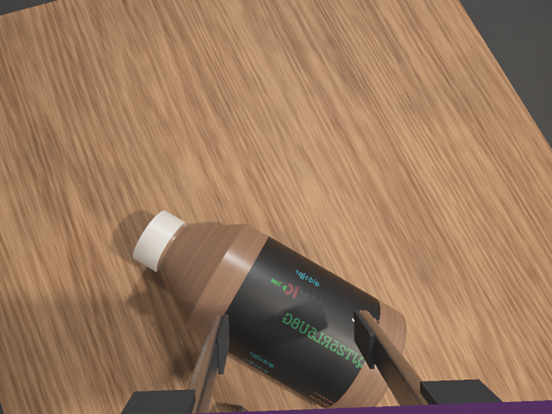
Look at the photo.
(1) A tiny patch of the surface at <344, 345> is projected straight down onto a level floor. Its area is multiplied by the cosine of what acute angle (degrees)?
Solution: about 3 degrees
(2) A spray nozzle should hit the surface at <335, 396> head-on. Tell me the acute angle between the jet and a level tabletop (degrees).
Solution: about 43 degrees
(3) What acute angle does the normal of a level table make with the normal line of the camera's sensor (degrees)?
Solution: about 16 degrees
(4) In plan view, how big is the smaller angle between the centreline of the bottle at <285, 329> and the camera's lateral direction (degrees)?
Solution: about 29 degrees
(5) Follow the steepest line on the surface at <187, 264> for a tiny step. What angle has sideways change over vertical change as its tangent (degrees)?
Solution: about 54 degrees
